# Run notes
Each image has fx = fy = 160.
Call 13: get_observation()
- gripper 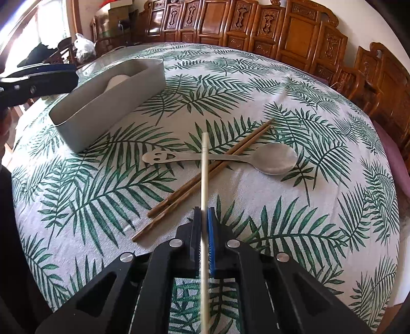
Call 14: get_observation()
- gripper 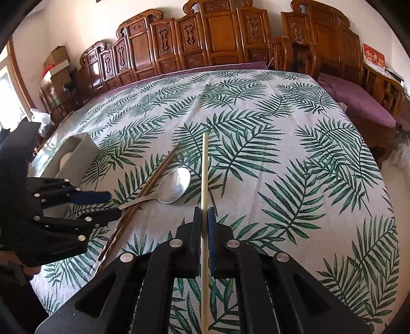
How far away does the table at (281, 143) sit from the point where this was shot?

207mm

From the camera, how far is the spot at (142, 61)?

1054mm

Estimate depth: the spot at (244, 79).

395mm

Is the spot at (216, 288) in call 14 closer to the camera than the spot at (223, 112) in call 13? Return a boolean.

true

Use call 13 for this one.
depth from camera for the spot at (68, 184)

141mm

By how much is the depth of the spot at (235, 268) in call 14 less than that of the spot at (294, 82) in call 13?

253mm

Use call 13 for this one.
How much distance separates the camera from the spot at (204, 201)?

127mm

